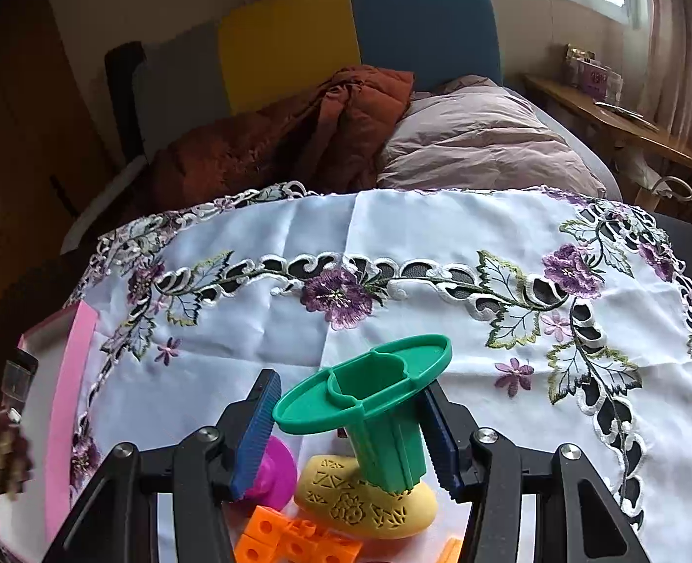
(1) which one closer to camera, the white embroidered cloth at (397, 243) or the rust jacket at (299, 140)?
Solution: white embroidered cloth
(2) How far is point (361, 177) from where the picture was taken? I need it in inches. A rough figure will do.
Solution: 19
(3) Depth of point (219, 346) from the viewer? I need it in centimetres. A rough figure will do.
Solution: 22
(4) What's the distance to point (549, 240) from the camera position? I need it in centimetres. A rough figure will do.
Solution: 24
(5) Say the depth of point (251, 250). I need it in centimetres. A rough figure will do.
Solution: 28
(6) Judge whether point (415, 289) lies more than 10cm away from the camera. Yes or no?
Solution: Yes.
